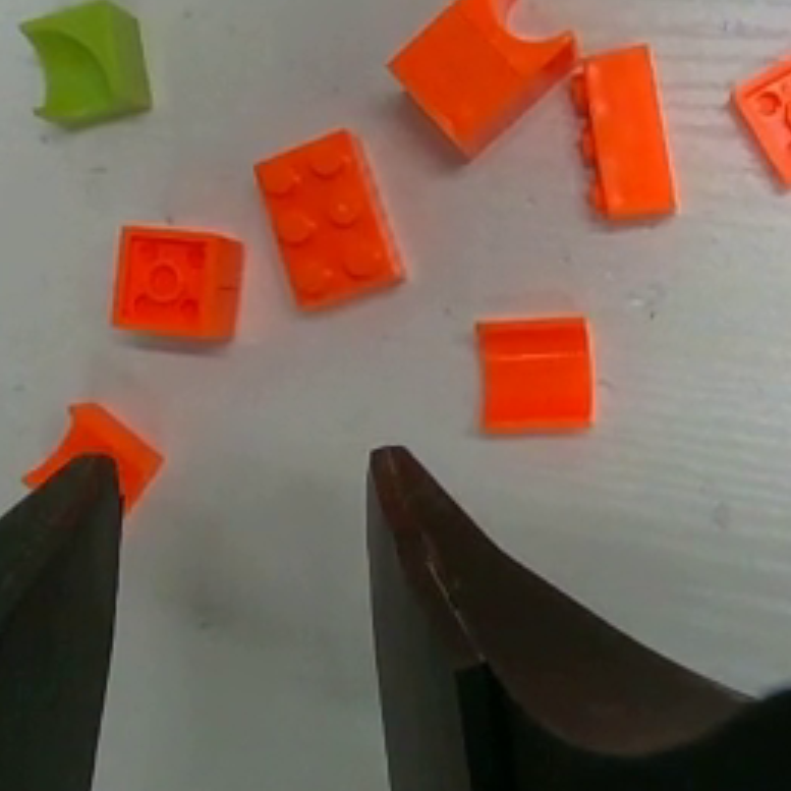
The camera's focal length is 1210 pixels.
Which side of the orange curved lego at 471,74 would I tap, left or right as seen in the image, to move it closer to the orange brick at 178,279? Return JSON.
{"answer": "right"}
Drag the orange brick at 178,279 horizontally toward the nearest side edge of the frame. Which of its sides is at the back, left or right? Return JSON.
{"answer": "right"}
